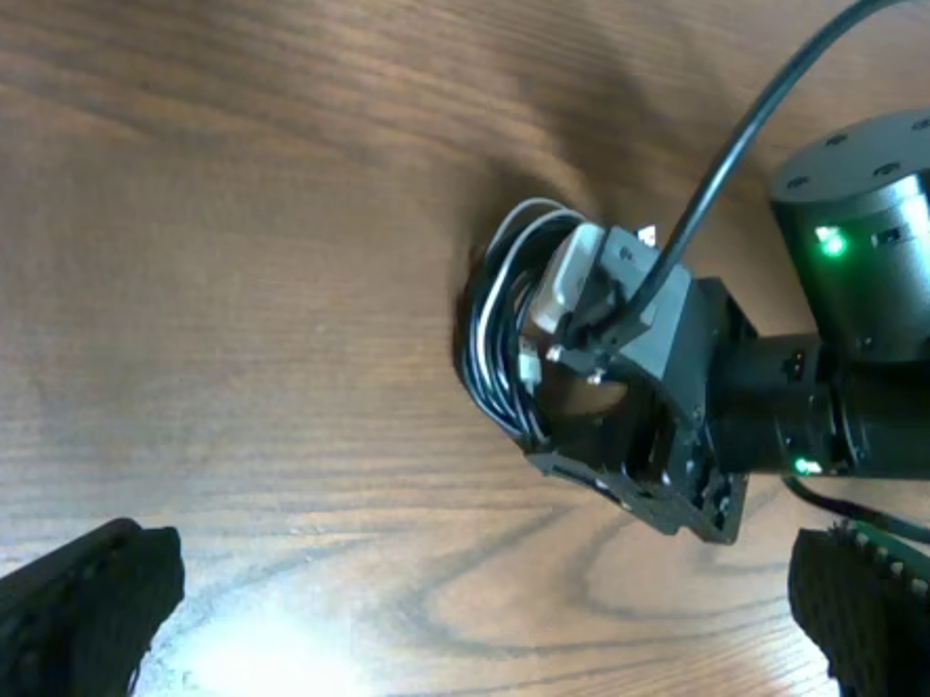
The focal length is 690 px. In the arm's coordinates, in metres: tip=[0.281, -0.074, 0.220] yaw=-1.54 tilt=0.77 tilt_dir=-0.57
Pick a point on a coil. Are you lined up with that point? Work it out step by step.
Coil: pixel (500, 334)
Where the gripper would land if lowered straight down: (226, 467)
Gap right in the image ≈ 0.115 m
Gap up in the image ≈ 0.063 m
Image right, in the arm's axes = (cos(yaw), sin(yaw)) = (cos(-1.54), sin(-1.54)) = (0.031, -1.000)
Image up, in the arm's axes = (-sin(yaw), cos(yaw)) = (1.000, 0.031)
Move = gap right × image right + gap up × image up = 0.115 × (0.031, -1.000) + 0.063 × (1.000, 0.031) = (0.067, -0.113) m
New position = tip + move = (0.281, -0.074) + (0.067, -0.113) = (0.348, -0.187) m
Length of the move = √(0.067² + (-0.113)²) = 0.131 m
Lined up (within 0.02 m)? 0.131 ≥ 0.02, so no
